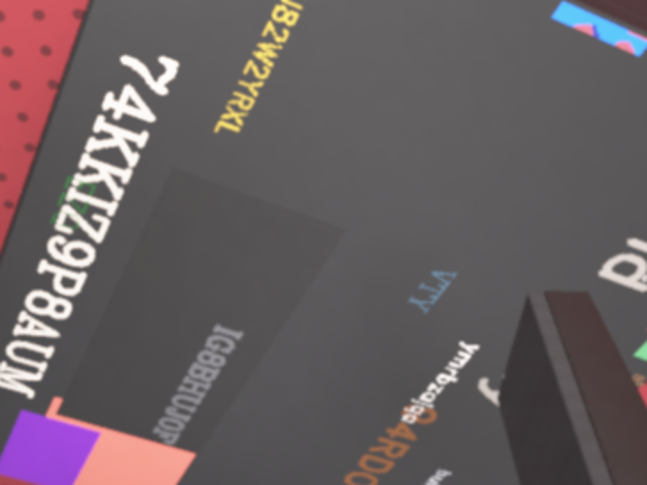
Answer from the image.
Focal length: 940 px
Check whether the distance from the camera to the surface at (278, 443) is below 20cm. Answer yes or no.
no
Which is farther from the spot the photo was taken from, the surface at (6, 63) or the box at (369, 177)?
the surface at (6, 63)
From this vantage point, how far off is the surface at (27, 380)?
about 22.9cm
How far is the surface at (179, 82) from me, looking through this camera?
about 17.5cm
